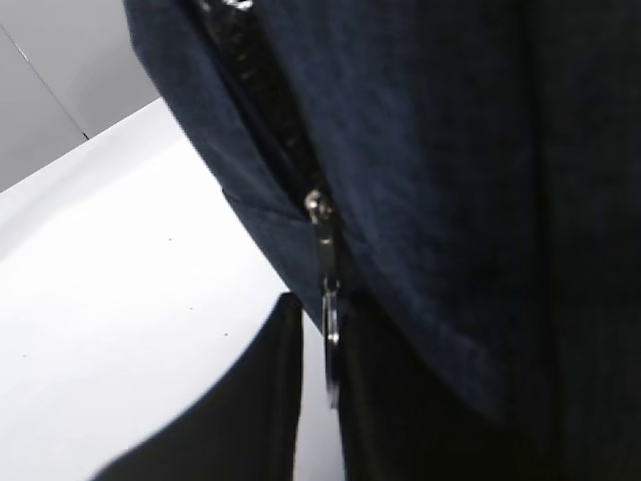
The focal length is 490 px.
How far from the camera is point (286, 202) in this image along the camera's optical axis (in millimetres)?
96

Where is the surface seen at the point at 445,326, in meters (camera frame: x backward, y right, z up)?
(-0.080, 0.020, -0.017)

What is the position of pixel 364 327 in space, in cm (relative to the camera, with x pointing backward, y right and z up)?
(-9.8, 0.8, -2.1)

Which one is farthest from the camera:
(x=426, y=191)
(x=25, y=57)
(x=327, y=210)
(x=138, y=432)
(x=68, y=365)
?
(x=25, y=57)

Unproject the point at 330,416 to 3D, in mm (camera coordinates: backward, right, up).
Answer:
(-174, 3, -69)

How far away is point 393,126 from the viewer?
6.2 cm

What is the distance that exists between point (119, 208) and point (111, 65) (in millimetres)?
569

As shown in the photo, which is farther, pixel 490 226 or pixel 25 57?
pixel 25 57

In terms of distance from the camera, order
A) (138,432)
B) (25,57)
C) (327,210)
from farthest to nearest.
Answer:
(25,57) > (138,432) > (327,210)

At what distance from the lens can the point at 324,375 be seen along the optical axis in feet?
0.619

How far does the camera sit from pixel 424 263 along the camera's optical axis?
0.073 metres

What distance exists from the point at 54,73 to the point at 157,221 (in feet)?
2.004

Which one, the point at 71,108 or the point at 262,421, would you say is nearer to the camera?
the point at 262,421

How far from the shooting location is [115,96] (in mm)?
891

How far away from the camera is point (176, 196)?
1.220 ft

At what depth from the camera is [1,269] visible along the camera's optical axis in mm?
397

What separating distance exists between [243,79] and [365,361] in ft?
0.173

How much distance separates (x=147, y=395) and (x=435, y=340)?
17.5 cm

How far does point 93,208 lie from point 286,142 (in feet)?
1.249

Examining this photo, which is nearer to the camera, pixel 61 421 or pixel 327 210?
pixel 327 210

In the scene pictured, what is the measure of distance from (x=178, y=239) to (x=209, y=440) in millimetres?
267

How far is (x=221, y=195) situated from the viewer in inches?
13.51

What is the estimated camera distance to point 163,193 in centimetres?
38.6
